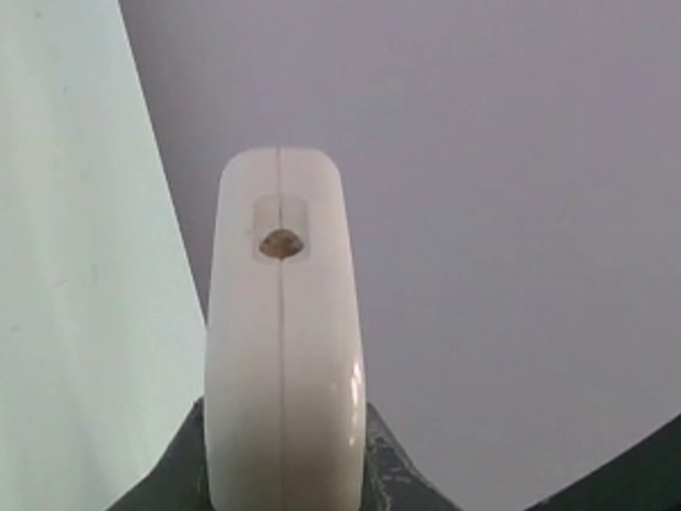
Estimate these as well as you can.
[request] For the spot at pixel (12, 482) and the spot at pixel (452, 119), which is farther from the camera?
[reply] the spot at pixel (452, 119)
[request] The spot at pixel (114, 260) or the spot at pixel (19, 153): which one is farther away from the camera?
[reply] the spot at pixel (114, 260)
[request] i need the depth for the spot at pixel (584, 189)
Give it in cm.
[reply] 72.7 cm
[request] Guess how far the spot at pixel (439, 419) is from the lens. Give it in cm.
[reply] 78.0 cm
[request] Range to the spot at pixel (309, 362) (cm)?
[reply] 9.2 cm
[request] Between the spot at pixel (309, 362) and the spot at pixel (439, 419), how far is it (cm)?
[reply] 70.5 cm
